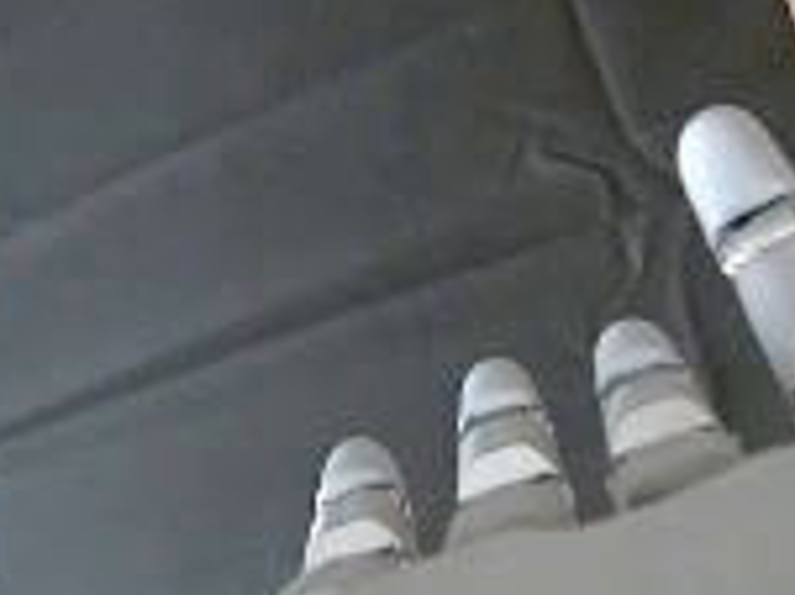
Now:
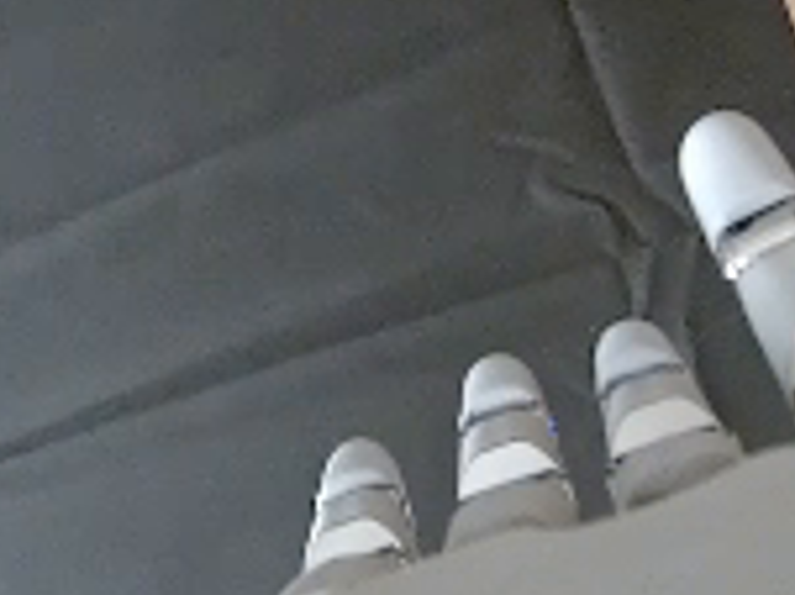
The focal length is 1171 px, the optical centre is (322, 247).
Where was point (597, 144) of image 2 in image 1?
[592, 114]
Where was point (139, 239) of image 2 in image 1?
[144, 216]
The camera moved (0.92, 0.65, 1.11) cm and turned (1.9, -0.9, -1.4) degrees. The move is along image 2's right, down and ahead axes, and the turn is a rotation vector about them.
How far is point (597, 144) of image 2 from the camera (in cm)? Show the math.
Match in image 1: (592, 114)
Lens distortion: small, but non-square pixels can throw off triangulation
Estimated depth ≈ 49.6 cm
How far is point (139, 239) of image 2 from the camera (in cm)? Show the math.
Match in image 1: (144, 216)
Lens distortion: small
Corrected for the turn = (144, 216) rotated by (-1.9, 0.9, 1.4) degrees = (163, 251)
Shift in x = 163 − 139 = 24 px
Pixels from centre = 163 − 322 = -159 px
Depth = (focal length × move right − pixels from centre × move ahead) ÷ shift = (1171 × 0.92 − (-159) × 1.11) ÷ 24 = (1077.32 − (-176.49)) ÷ 24 = 1253.81 ÷ 24 = 52.2 cm
